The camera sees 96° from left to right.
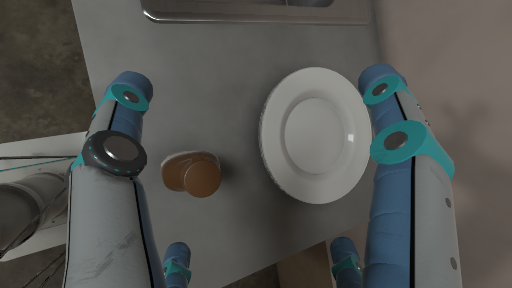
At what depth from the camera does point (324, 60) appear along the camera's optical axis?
1.661ft

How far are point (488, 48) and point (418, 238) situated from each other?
1.811ft

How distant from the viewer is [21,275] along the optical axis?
3.247 feet

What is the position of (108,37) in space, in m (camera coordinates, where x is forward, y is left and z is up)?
(0.344, 0.220, 0.159)

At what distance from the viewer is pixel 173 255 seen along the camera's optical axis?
135 millimetres

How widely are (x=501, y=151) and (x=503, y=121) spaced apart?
2.13 inches

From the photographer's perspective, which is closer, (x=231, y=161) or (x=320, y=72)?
(x=231, y=161)

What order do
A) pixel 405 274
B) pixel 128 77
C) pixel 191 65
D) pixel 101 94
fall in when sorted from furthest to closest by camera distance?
1. pixel 191 65
2. pixel 101 94
3. pixel 128 77
4. pixel 405 274

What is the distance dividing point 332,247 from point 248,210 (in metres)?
0.30

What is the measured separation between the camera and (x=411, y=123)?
0.199ft

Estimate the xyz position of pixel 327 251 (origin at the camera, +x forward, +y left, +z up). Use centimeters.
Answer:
(95.3, -29.6, -44.4)

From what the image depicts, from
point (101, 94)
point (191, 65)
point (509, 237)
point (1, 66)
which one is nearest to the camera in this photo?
point (101, 94)

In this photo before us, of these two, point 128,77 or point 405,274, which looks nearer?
point 405,274

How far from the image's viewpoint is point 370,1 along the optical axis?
56.4 cm

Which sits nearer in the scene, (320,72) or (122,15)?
(122,15)

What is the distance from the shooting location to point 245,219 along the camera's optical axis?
43.1 cm

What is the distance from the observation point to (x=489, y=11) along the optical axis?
393mm

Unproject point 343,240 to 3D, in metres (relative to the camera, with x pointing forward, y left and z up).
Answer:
(0.142, -0.054, -0.059)

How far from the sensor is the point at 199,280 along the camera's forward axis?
15.60 inches

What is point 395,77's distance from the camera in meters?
0.08

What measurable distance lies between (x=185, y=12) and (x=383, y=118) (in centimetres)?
41.2

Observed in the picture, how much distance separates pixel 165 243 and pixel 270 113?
0.28 meters

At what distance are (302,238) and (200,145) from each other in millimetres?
286
